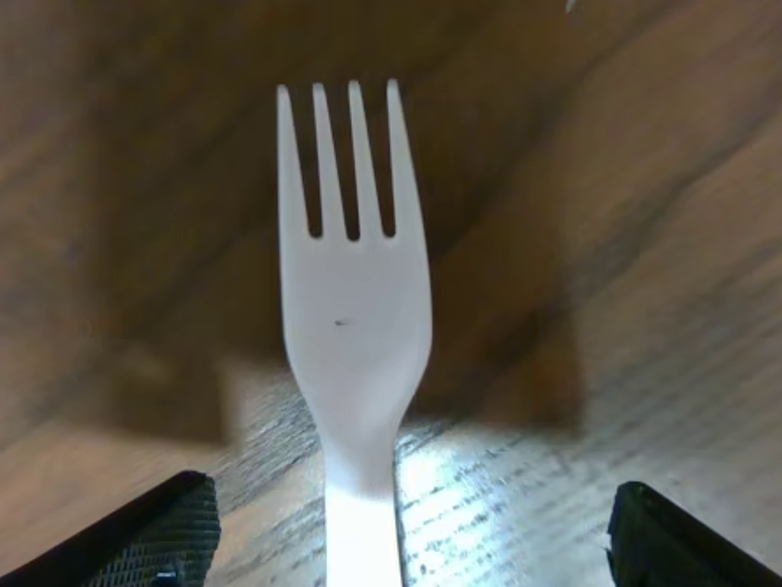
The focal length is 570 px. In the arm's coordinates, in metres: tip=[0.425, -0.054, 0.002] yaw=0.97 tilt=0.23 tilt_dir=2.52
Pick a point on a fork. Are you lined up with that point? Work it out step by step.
Fork: pixel (354, 282)
Going straight down, the gripper lands at: (408, 481)
Offset right in the image ≈ -0.011 m
Offset up in the image ≈ 0.039 m
Image right, in the arm's axes = (cos(yaw), sin(yaw)) = (cos(0.97), sin(0.97)) = (0.565, 0.825)
Image up, in the arm's axes = (-sin(yaw), cos(yaw)) = (-0.825, 0.565)
Move = offset right × image right + offset up × image up = -0.011 × (0.565, 0.825) + 0.039 × (-0.825, 0.565) = (-0.038, 0.013) m
Goal = tip + move = (0.425, -0.054) + (-0.038, 0.013) = (0.387, -0.041) m
Length of the move = √((-0.038)² + 0.013²) = 0.040 m
Lined up (within 0.02 m)? 0.040 ≥ 0.02, so no
